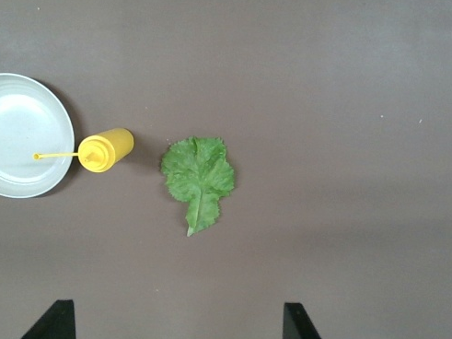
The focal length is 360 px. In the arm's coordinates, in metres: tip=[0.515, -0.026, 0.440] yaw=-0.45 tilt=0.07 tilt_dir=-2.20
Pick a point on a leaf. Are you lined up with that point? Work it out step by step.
Leaf: at (198, 172)
Spot straight below the gripper: (199, 168)
Error right in the image ~ -0.002 m
Error up in the image ~ -0.007 m
Image right, in the arm's axes = (cos(yaw), sin(yaw)) = (cos(-0.45), sin(-0.45)) = (0.900, -0.435)
Image up, in the arm's axes = (-sin(yaw), cos(yaw)) = (0.435, 0.900)
Move = error right * image right + error up * image up = -0.002 * (0.900, -0.435) + (-0.007) * (0.435, 0.900) = (-0.005, -0.005) m
Goal = tip + move = (0.515, -0.026) + (-0.005, -0.005) = (0.510, -0.031) m
Length of the move = sqrt((-0.005)**2 + (-0.005)**2) = 0.007 m
Lined up (within 0.02 m)? 0.007 < 0.02, so yes
